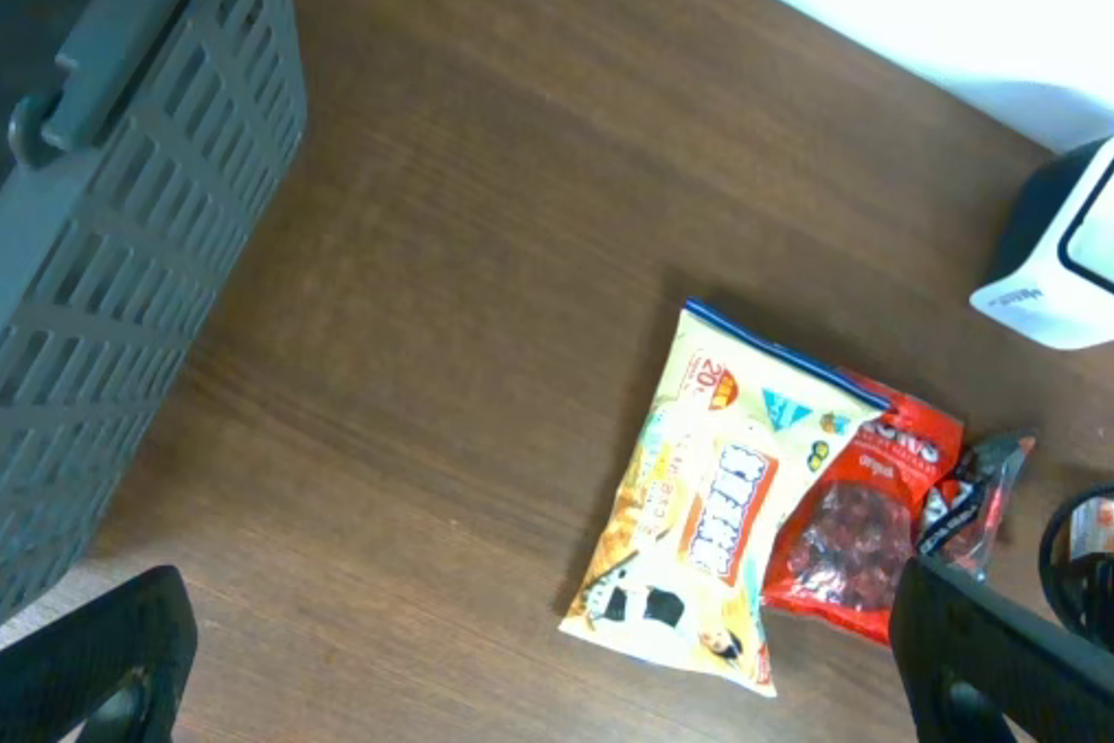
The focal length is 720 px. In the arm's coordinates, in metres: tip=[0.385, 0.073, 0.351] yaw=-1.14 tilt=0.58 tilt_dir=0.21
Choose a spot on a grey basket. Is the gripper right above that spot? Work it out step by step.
Grey basket: at (12, 402)
Going straight down, the gripper lands at: (466, 466)
Gap right in the picture ≈ -0.158 m
Gap up in the picture ≈ 0.031 m
Picture right, in the arm's axes = (cos(yaw), sin(yaw)) = (cos(-1.14), sin(-1.14)) = (0.418, -0.909)
Picture up, in the arm's axes = (-sin(yaw), cos(yaw)) = (0.909, 0.418)
Move = gap right * picture right + gap up * picture up = -0.158 * (0.418, -0.909) + 0.031 * (0.909, 0.418) = (-0.038, 0.157) m
Target = tip + move = (0.385, 0.073) + (-0.038, 0.157) = (0.347, 0.230) m
Distance to move = sqrt((-0.038)^2 + 0.157^2) = 0.162 m
Lined up (within 0.02 m)? 0.162 >= 0.02, so no
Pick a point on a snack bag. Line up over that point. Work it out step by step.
Snack bag: at (757, 413)
Going straight down, the gripper lands at: (466, 466)
Gap right in the picture ≈ 0.174 m
Gap up in the picture ≈ 0.034 m
Picture right, in the arm's axes = (cos(yaw), sin(yaw)) = (cos(-1.14), sin(-1.14)) = (0.418, -0.909)
Picture up, in the arm's axes = (-sin(yaw), cos(yaw)) = (0.909, 0.418)
Move = gap right * picture right + gap up * picture up = 0.174 * (0.418, -0.909) + 0.034 * (0.909, 0.418) = (0.104, -0.144) m
Target = tip + move = (0.385, 0.073) + (0.104, -0.144) = (0.489, -0.071) m
Distance to move = sqrt(0.104^2 + (-0.144)^2) = 0.178 m
Lined up to begin with (within 0.02 m)? 0.178 >= 0.02, so no
